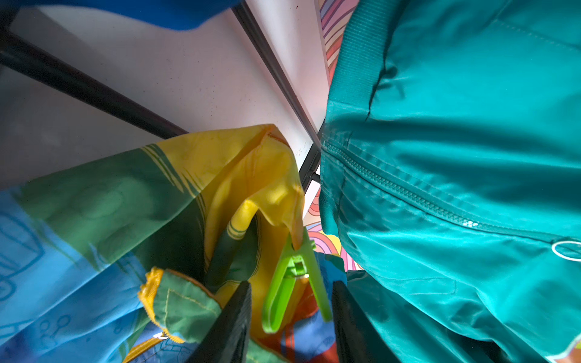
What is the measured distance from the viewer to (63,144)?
17.5cm

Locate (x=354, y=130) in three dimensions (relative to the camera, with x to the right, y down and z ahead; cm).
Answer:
(5.6, -4.0, 18.2)

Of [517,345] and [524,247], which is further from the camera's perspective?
[517,345]

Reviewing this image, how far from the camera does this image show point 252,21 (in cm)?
24.8

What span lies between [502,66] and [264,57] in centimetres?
26.7

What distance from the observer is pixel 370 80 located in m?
0.149

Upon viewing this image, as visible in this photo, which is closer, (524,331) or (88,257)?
(88,257)

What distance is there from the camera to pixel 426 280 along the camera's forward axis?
0.217m

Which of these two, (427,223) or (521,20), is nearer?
(521,20)

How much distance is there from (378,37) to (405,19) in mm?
19

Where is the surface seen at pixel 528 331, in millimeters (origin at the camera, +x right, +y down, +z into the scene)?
(222, 134, 190)

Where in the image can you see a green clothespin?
(282,289)

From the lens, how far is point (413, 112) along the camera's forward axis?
0.468 ft

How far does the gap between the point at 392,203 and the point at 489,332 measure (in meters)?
0.187

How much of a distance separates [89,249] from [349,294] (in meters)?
0.125

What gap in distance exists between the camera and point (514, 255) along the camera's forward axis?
0.159 m

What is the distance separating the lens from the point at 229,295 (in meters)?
0.132

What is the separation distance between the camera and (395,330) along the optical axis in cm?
27.1
